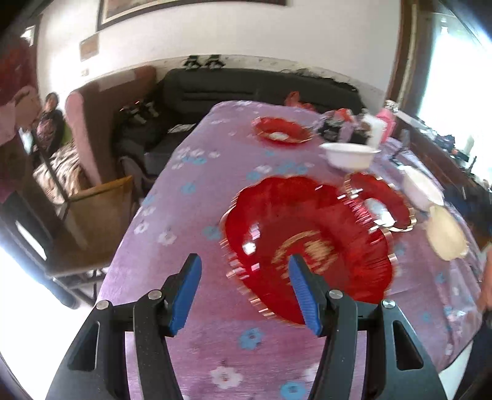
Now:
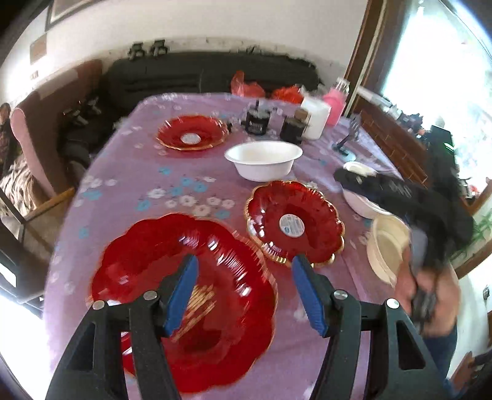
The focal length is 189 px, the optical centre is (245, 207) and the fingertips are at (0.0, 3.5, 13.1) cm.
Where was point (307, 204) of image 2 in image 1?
[382, 193]
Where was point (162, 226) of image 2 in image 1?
[291, 185]
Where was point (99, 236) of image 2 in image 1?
[209, 193]
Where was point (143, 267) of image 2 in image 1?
[273, 218]
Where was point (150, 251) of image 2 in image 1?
[279, 205]
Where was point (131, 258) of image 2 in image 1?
[263, 206]
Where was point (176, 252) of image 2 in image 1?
[300, 211]
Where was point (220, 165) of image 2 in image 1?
[312, 157]
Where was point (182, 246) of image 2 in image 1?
[305, 206]
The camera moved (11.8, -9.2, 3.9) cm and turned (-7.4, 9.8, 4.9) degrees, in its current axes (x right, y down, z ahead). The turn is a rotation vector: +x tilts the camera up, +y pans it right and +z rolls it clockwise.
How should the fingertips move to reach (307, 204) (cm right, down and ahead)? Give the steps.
In image 1: (382, 193)
Lens distortion: too large to triangulate
Depth ~ 32.0 cm
Right of the camera ~ 10.8 cm
Down from the camera ~ -0.5 cm
Offset = (right, down, depth) - fingertips = (10.8, -0.5, 32.0) - (0.0, 3.5, 13.1) = (10.8, -4.0, 18.9) cm
Between the fingers? no
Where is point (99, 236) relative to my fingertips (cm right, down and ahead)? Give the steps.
In image 1: (209, 193)
Lens distortion: too large to triangulate
Depth ~ 21.8 cm
Right of the camera ~ -21.8 cm
Down from the camera ~ 4.4 cm
Offset = (right, down, depth) - fingertips = (-21.8, 4.4, 21.8) - (0.0, 3.5, 13.1) = (-21.8, 0.9, 8.7) cm
Between the fingers? no
